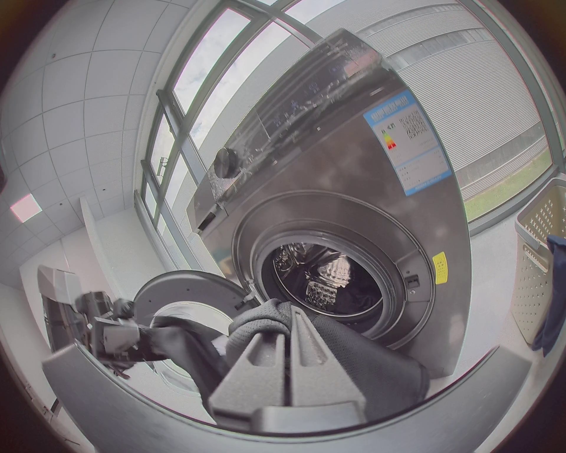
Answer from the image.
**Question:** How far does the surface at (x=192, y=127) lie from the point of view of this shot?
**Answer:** 136.5 cm

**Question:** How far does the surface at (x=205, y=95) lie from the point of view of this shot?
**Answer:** 109.7 cm

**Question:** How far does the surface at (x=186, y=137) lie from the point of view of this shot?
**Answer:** 142.1 cm

